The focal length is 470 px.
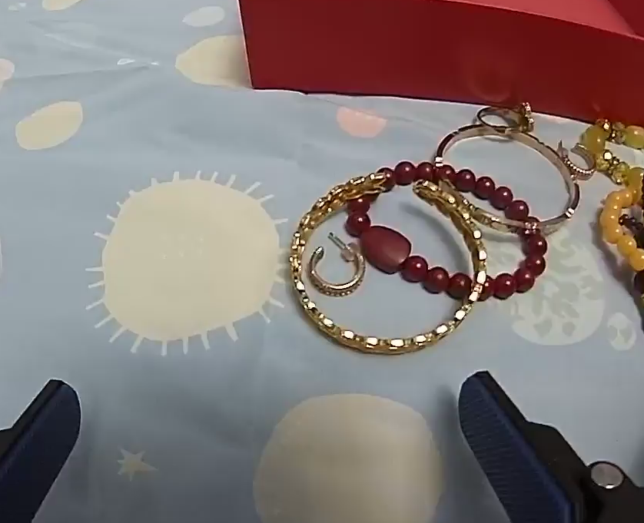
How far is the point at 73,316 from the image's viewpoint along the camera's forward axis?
5.37 inches

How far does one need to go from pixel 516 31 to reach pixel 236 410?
16.5cm

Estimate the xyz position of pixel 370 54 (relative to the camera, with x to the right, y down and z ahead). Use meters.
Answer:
(0.020, -0.081, 0.173)

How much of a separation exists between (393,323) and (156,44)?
0.18 metres

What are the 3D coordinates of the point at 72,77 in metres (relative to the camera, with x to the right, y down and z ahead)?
(-0.123, -0.092, 0.200)

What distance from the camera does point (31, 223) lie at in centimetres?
15.4

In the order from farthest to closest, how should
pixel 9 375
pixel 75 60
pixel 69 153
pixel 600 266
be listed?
pixel 75 60
pixel 69 153
pixel 600 266
pixel 9 375

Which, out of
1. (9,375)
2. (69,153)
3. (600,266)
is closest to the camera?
(9,375)

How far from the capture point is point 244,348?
0.13m

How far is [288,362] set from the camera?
132 mm

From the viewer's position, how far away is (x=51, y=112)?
187mm

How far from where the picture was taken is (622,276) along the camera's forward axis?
149 millimetres

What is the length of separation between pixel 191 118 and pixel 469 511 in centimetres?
17.3

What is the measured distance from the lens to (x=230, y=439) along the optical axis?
0.392 feet

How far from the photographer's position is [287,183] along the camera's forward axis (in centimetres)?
16.5

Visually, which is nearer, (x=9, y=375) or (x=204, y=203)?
(x=9, y=375)

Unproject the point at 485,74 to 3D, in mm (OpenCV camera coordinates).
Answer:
(69, -75, 176)

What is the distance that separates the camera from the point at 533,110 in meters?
0.19

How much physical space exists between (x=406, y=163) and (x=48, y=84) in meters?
0.18

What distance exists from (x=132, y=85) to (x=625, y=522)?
0.23 m

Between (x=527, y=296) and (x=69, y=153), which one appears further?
(x=69, y=153)

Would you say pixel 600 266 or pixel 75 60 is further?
pixel 75 60

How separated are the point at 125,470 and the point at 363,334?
7.8 centimetres
